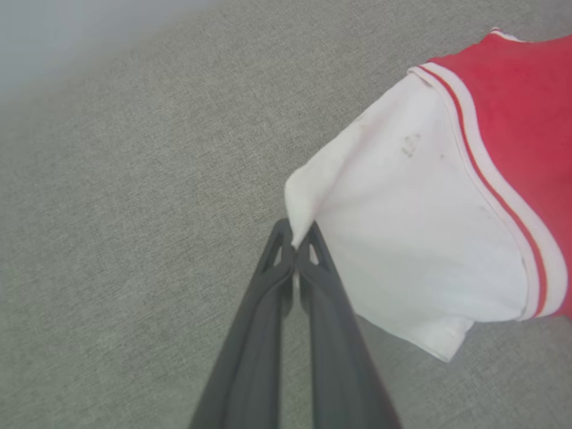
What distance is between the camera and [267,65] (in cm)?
20.8

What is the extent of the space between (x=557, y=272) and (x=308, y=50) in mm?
199

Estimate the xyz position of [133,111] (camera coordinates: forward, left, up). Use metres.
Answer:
(0.215, 0.110, 0.075)

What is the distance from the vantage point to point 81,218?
0.638 feet

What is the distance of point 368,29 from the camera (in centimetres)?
20.5

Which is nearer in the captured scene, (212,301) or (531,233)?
(531,233)

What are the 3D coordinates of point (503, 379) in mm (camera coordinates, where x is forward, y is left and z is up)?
(143, -114, -87)

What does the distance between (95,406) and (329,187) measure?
0.572 feet

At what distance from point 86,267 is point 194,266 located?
2.72 inches

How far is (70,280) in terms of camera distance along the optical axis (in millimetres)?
184

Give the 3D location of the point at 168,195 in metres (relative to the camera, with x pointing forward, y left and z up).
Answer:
(0.189, 0.073, 0.012)

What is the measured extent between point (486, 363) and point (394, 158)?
0.121m

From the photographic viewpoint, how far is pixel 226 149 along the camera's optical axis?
0.192 metres

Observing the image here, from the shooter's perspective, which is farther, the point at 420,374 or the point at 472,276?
the point at 420,374

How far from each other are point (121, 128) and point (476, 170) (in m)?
0.224

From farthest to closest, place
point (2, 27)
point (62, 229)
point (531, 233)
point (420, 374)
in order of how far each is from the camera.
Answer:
point (2, 27) → point (62, 229) → point (420, 374) → point (531, 233)

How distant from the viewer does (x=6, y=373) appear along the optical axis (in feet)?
0.577

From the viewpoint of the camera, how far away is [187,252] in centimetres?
17.7

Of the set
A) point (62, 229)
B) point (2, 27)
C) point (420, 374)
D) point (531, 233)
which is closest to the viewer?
point (531, 233)

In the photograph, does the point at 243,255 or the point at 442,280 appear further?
the point at 243,255

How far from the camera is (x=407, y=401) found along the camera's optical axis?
5.72 inches

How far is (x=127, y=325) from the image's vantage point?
17.2cm
